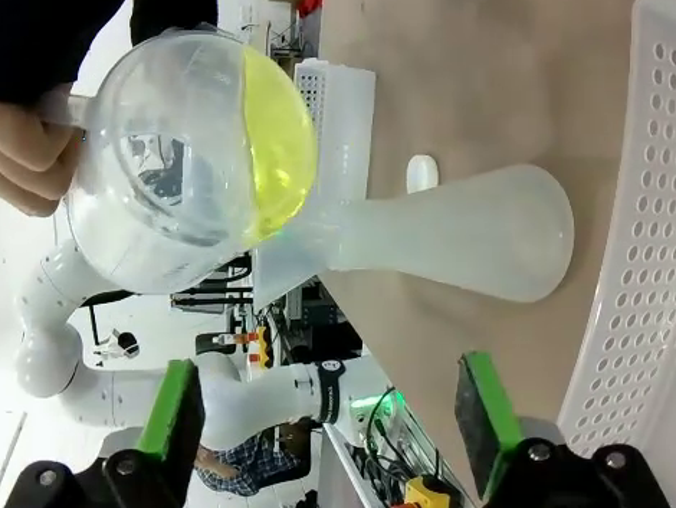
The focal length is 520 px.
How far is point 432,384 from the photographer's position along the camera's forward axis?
0.560 meters

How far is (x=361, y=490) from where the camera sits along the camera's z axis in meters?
1.019

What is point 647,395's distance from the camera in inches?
10.26

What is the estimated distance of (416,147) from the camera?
0.593m

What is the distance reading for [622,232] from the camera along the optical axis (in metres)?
0.220

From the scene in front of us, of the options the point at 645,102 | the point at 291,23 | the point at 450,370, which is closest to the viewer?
the point at 645,102

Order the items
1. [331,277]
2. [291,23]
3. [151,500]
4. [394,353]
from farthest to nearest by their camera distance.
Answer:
[291,23], [331,277], [394,353], [151,500]

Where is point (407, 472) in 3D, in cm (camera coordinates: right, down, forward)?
(13.1, 40.1, 89.4)

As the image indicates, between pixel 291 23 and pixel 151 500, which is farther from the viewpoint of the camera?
pixel 291 23

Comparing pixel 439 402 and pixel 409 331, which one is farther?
pixel 409 331

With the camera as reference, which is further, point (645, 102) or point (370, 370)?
point (370, 370)

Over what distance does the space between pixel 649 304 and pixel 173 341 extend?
433.1 centimetres

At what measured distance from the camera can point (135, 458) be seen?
3.62 inches

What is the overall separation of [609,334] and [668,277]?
46 mm

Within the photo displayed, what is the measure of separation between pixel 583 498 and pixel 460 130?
449 mm

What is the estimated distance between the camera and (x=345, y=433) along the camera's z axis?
0.990 metres

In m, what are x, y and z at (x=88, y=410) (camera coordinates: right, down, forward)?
(-0.434, 0.279, 0.813)

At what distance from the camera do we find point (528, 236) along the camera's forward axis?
33.9 cm

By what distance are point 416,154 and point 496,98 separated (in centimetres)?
16.8

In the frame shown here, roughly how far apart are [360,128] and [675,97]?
541mm

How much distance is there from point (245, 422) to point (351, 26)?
692 mm

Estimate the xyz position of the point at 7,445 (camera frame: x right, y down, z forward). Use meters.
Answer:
(-2.160, 1.293, 2.795)

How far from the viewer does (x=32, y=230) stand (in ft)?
13.313
